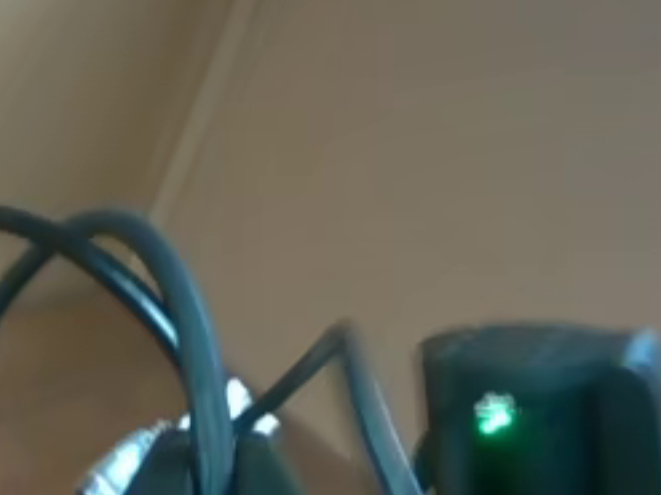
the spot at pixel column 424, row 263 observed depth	35.2 inches
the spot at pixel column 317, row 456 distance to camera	37.1 inches
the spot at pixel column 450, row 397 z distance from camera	10.0 inches
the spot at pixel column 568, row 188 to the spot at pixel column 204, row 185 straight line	16.1 inches
